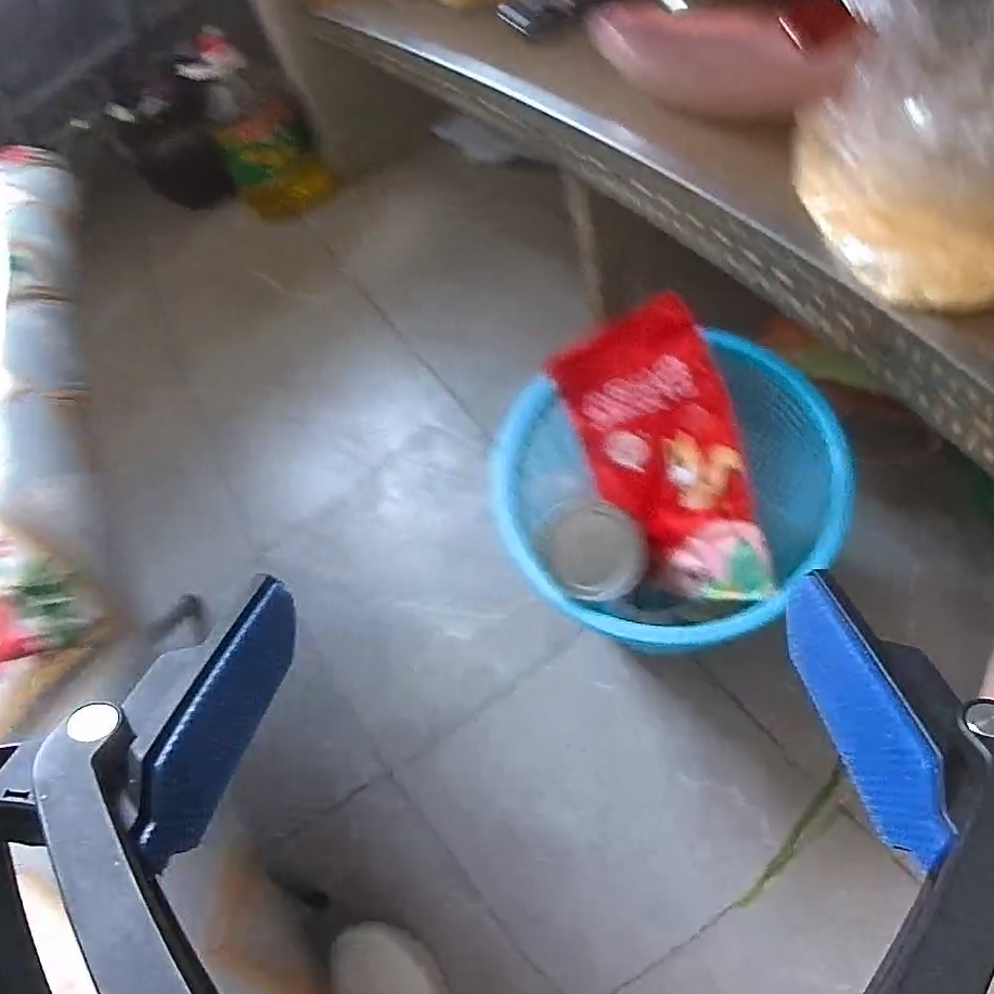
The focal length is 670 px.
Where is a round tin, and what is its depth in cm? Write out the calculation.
Pixel: (592, 550)
Endpoints: (556, 513), (633, 590)
Size in the image = √((633 − 556)² + (590 − 513)²) = 109 px
Physical size ≈ 7.3 cm
Depth = focal length × physical size / size in the image = 670 × 7.3 / 109 = 44.9 cm
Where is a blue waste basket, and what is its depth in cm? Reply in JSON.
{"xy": [809, 441], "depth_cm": 48.2}
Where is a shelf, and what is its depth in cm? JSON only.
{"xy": [744, 181], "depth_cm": 40.9}
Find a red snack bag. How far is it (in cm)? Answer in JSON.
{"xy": [668, 452], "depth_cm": 45.6}
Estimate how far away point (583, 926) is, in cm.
45.6
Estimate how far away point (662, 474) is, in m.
0.459
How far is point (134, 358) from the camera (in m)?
0.944
